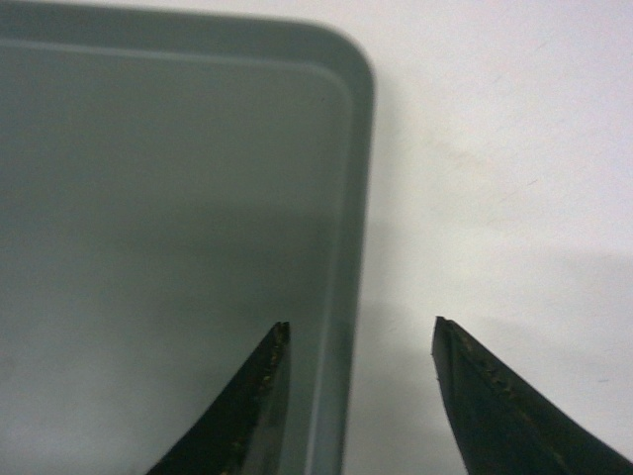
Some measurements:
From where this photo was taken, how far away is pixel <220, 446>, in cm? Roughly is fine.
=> 6cm
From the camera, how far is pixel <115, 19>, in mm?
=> 172mm
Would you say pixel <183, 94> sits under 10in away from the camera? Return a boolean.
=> True
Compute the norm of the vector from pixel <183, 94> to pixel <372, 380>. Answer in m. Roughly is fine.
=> 0.14m
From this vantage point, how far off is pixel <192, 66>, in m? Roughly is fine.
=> 0.17m
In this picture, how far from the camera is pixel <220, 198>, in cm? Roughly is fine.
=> 15cm
